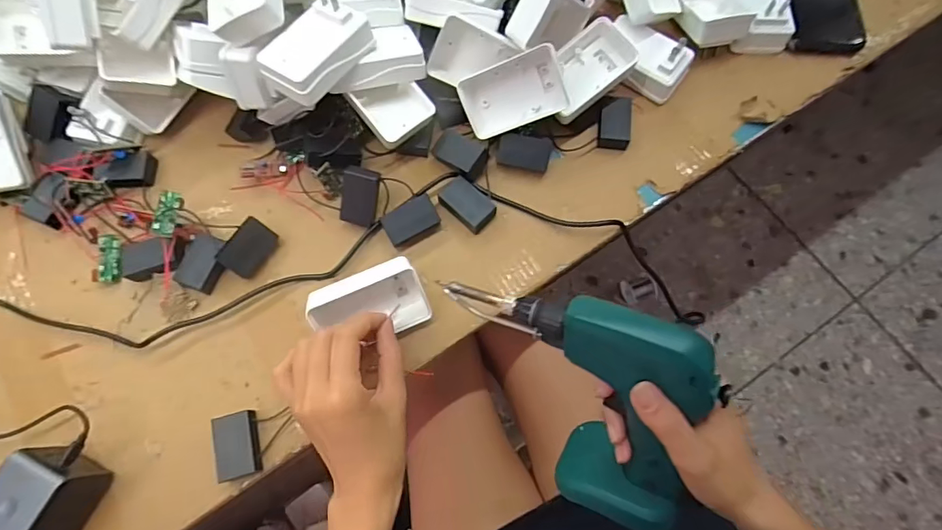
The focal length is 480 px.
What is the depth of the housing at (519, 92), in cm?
43.2
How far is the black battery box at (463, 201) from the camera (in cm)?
44.6
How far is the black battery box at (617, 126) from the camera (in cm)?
47.1
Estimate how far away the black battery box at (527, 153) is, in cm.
46.1
